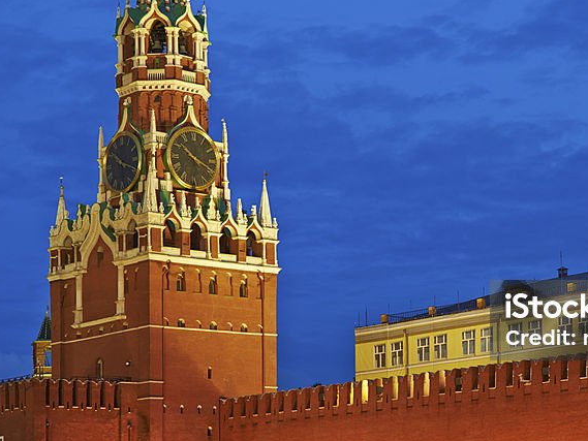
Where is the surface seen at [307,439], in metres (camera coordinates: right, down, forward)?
(0.63, 10.18, 78.45)

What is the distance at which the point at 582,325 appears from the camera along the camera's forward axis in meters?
68.1

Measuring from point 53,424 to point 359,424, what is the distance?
1464 centimetres

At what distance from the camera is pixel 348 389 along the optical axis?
253ft

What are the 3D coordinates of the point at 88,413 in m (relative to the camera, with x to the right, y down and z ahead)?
(-9.73, 9.16, 80.57)

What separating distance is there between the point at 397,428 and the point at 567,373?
10.5 metres

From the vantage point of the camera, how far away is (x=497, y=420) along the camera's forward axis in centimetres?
6818

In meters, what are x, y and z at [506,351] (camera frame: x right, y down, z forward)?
(9.99, 6.17, 78.70)

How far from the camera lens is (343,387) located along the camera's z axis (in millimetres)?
77266

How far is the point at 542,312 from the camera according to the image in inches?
2815

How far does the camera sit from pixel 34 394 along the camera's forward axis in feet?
260

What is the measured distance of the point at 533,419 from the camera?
66480 millimetres

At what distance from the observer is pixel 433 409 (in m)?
71.9

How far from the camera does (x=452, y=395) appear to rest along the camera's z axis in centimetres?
7095

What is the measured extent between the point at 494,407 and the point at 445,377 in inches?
154
